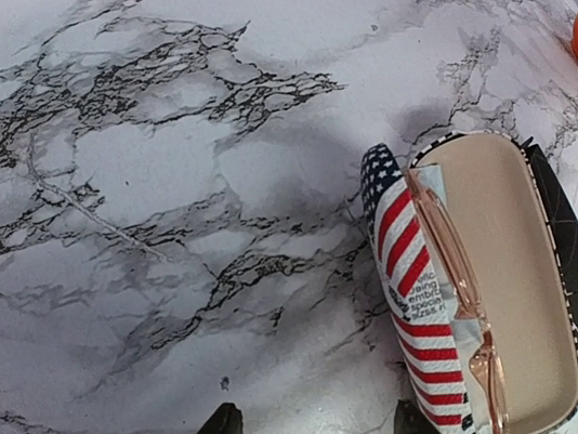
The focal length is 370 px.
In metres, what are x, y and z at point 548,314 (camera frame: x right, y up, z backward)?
(0.123, -0.046, -0.139)

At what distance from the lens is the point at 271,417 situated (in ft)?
0.411

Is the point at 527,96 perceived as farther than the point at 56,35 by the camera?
Yes

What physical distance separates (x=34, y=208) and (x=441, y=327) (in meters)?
0.147

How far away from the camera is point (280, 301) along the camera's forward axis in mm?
138

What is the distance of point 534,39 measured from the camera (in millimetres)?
275

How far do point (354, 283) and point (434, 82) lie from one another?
13.3 cm

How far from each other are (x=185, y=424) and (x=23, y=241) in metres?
0.090

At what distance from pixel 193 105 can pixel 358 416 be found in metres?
0.147

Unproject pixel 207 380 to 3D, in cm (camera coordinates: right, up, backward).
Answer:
(-3.0, -5.9, -12.2)

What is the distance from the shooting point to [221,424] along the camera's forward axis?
78 millimetres

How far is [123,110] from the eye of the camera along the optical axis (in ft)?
0.443

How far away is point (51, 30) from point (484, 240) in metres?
0.227

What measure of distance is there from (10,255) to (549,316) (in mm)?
232

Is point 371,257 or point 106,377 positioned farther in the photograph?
point 371,257

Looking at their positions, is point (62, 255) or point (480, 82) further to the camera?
point (480, 82)

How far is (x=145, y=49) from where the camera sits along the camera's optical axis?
14.4 centimetres

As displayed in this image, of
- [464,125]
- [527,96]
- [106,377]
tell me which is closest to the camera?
[106,377]

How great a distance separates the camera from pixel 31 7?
0.425 feet

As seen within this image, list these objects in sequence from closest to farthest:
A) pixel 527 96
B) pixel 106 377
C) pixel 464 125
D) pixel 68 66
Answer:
pixel 106 377, pixel 68 66, pixel 464 125, pixel 527 96

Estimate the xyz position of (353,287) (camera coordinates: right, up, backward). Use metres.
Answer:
(0.027, -0.029, -0.149)

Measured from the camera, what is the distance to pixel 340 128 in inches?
6.54

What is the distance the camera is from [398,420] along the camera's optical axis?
3.27 inches
